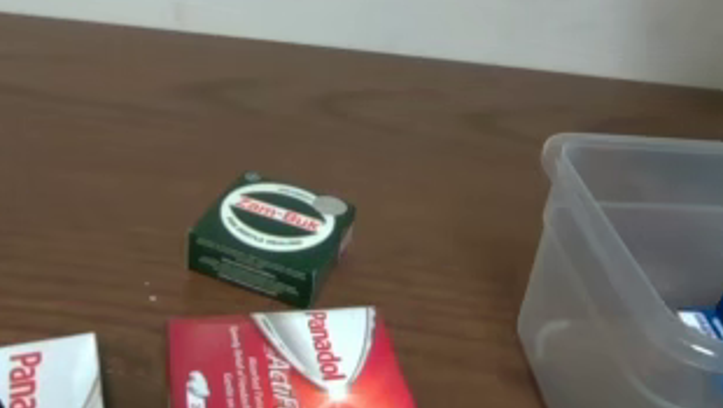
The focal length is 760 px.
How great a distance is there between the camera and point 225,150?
1.519 ft

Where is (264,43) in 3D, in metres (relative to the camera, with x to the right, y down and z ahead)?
(-0.078, -0.130, 0.604)

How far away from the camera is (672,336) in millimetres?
248

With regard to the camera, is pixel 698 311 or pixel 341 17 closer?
pixel 698 311

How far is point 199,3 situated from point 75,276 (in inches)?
11.80

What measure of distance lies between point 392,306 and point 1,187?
21.8cm

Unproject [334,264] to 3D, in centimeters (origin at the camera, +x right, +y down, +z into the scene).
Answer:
(-1.3, 3.0, 38.3)

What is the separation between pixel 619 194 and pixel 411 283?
0.361ft

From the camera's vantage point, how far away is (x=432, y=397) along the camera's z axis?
32.7 cm

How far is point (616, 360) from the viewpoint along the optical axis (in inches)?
10.80

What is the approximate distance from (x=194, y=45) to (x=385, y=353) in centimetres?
36.3

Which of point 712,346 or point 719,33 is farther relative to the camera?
point 719,33

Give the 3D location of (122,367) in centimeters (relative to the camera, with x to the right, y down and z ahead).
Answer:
(-9.9, 6.7, 31.5)

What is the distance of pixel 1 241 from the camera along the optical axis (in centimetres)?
36.7

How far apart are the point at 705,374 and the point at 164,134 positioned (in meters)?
0.335

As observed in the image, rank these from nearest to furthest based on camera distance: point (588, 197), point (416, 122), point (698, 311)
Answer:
point (588, 197)
point (698, 311)
point (416, 122)

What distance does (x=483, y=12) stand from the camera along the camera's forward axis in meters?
0.605

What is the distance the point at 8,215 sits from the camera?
1.256 ft

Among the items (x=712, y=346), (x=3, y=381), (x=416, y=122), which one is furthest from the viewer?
(x=416, y=122)

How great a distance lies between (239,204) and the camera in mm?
376

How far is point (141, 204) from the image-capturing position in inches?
16.09

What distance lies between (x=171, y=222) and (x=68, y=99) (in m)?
0.148

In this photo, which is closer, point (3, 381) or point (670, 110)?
point (3, 381)
